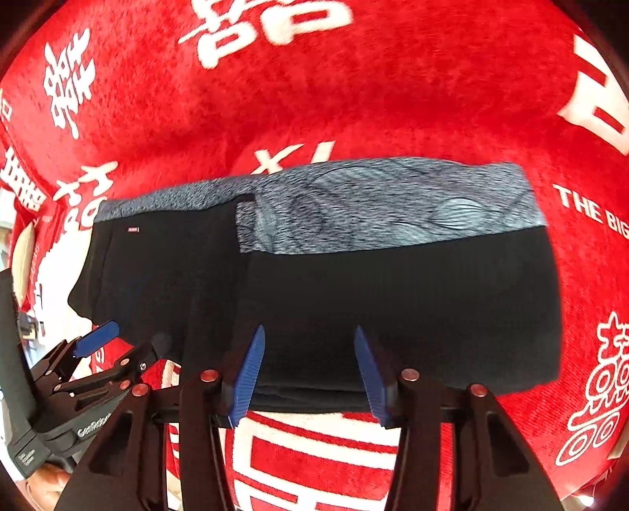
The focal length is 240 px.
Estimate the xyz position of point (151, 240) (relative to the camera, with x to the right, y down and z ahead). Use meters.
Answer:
(-0.184, -0.032, 0.237)

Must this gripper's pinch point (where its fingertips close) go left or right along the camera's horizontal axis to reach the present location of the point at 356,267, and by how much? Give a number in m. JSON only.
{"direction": "right", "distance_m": 0.027}

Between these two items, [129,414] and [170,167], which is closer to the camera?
[129,414]

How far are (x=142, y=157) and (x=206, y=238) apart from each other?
0.806 ft

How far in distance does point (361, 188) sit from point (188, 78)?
206 mm

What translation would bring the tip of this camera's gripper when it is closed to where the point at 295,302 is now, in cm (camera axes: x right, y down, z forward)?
(-1.0, -1.5, 2.1)

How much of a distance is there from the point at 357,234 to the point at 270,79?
16.5 cm

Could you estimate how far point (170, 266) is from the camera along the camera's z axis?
8.91 inches

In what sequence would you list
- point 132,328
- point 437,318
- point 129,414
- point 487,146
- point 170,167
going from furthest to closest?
1. point 170,167
2. point 132,328
3. point 487,146
4. point 437,318
5. point 129,414

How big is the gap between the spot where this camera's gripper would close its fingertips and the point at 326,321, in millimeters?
16

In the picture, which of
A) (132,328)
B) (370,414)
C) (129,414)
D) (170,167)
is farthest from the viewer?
(170,167)

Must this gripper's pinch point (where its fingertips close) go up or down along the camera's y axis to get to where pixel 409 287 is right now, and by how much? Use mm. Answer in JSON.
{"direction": "up", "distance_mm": 25}

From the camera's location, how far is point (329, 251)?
6.01 inches

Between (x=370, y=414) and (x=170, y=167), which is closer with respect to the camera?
(x=370, y=414)

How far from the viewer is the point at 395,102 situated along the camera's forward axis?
176 mm

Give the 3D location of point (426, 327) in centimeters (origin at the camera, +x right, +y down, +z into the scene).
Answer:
(6.6, 3.4, 12.2)

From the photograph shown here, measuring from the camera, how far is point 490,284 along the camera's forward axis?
0.12 meters

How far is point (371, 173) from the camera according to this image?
6.39 inches

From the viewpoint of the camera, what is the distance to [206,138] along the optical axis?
0.26 m

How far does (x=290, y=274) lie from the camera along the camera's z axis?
156 millimetres

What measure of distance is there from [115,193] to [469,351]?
523 mm

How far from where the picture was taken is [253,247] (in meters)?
0.17

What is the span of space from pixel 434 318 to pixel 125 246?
333mm

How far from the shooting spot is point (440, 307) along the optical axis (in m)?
0.12

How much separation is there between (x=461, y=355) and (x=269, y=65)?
0.840 feet

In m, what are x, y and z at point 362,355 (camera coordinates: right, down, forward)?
(0.024, 0.039, 0.101)

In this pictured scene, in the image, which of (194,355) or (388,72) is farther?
(194,355)
